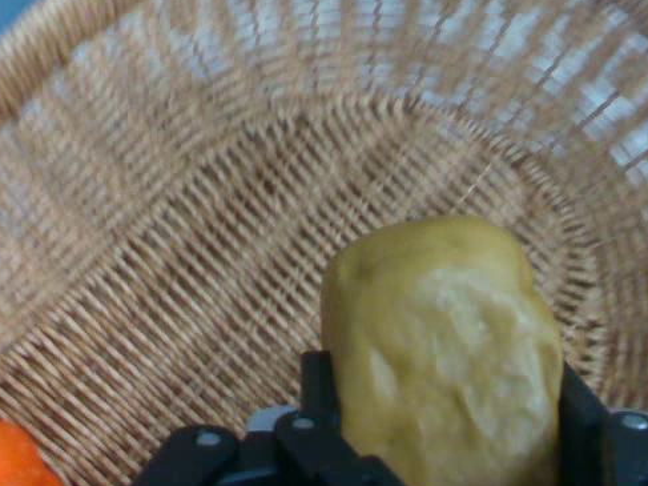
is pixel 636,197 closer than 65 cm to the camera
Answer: yes
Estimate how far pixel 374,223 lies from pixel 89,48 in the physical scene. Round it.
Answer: ~12 cm
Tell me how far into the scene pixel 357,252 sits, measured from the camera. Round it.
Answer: ~18 cm
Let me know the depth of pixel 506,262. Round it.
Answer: ~17 cm
